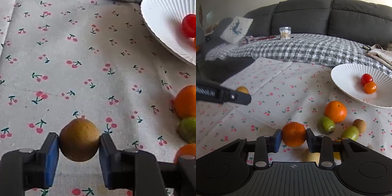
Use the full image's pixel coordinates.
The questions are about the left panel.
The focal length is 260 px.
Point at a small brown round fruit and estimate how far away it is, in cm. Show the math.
Location: (79, 139)
Edge pixels: (74, 161), (83, 118)
Span in the image = sqrt((83 - 74)^2 + (161 - 118)^2) = 44 px
True span: about 2.6 cm
Distance = focal length * true span / span in the image = 260 * 2.6 / 44 = 15.4 cm
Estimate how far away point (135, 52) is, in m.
0.346
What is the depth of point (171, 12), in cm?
41.5
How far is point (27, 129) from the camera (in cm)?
24.2
